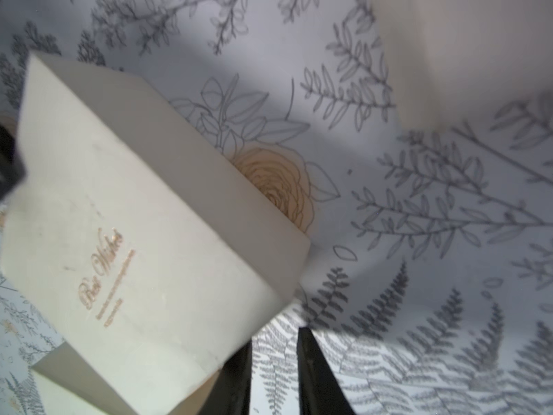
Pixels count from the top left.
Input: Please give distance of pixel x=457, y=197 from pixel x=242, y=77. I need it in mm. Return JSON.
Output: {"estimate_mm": 79}
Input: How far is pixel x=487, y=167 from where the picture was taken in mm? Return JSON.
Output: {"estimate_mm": 69}
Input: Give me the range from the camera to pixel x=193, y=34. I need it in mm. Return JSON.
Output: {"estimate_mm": 82}
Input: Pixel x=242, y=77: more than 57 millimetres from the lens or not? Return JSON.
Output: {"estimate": true}
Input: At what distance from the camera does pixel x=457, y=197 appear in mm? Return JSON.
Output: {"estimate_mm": 73}
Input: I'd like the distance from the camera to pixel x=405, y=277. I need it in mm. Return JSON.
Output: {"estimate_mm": 84}
